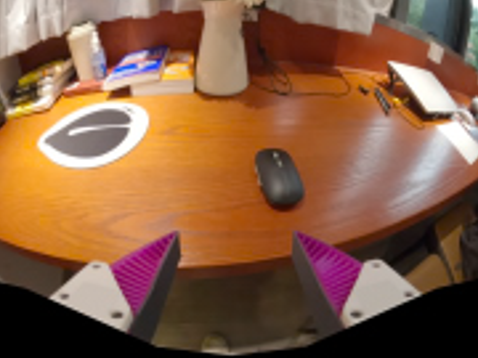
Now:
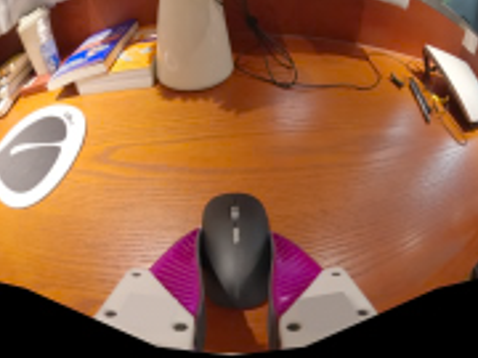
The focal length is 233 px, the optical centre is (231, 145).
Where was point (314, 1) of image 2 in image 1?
[301, 35]
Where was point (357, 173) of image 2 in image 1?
[334, 140]
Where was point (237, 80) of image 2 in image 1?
[251, 91]
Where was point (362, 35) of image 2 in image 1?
[336, 58]
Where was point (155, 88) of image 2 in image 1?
[195, 94]
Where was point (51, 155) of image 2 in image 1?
[120, 132]
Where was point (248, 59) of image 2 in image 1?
[255, 78]
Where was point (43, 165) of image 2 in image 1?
[114, 138]
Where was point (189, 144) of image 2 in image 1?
[229, 124]
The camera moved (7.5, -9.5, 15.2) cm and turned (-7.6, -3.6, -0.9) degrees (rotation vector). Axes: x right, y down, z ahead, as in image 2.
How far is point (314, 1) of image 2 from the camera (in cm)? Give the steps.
Match in image 1: (301, 35)
Lens distortion: too large to triangulate
Depth by eye ≈ 44.3 cm
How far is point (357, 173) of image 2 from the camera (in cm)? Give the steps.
Match in image 1: (334, 140)
Lens distortion: too large to triangulate
Depth by eye ≈ 24.8 cm
